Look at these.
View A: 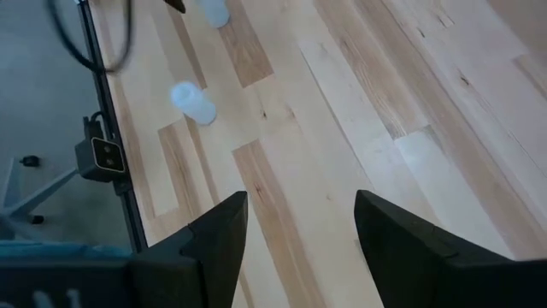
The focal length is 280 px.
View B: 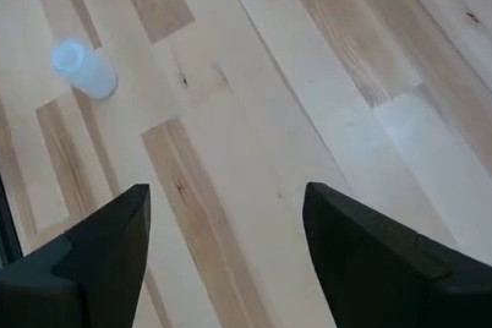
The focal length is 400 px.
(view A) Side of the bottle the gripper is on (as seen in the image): right
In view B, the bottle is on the left.
